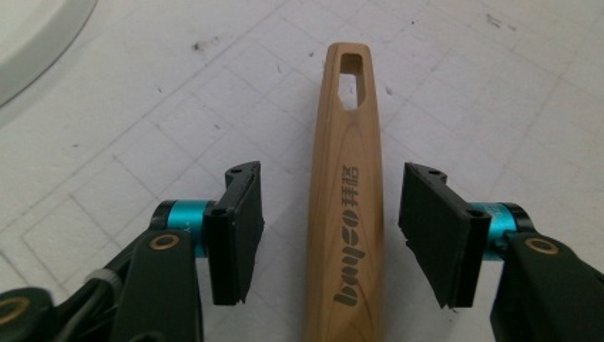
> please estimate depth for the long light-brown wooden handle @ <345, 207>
0.092 meters.
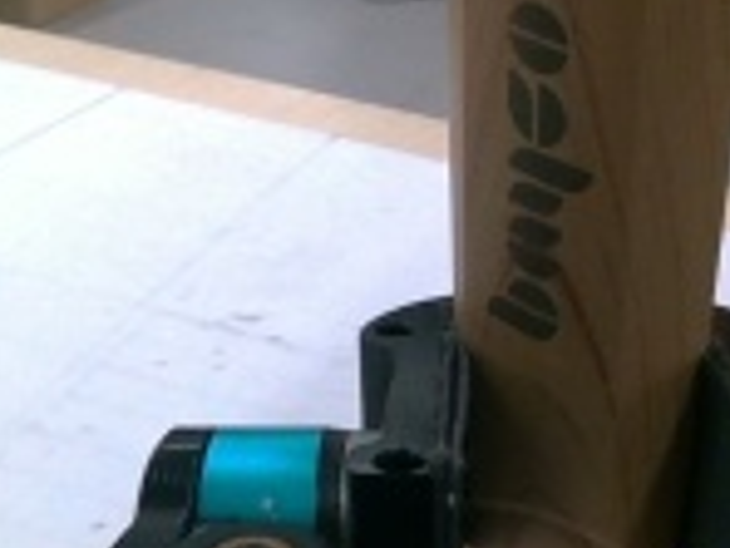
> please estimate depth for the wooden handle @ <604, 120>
0.082 meters.
